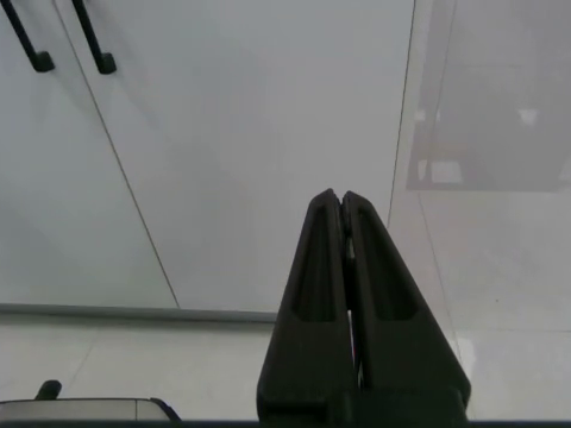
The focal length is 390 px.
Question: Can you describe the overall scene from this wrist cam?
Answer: The camera looks past a black two-fingered gripper towards flat white panels that look like cabinet doors, with two black bar handles at the top left. Below them is a grey strip and a pale surface, with a glossy light panel on the right. Part of a light-coloured object with a dark edge shows at the bottom left.

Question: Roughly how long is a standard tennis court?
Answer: About 23.8 m

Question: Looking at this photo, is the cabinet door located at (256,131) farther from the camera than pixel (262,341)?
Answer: No

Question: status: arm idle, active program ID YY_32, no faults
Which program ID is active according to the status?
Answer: The active program ID is YY_32.

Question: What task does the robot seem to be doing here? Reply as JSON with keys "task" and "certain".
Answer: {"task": "unclear, possibly approaching or opening a cabinet", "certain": false}

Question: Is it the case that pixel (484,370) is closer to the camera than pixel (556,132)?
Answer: Yes

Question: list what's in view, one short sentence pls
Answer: I can see white cabinet-like doors, black bar handles, a black gripper, a glossy pale panel and part of a light object with a dark edge.

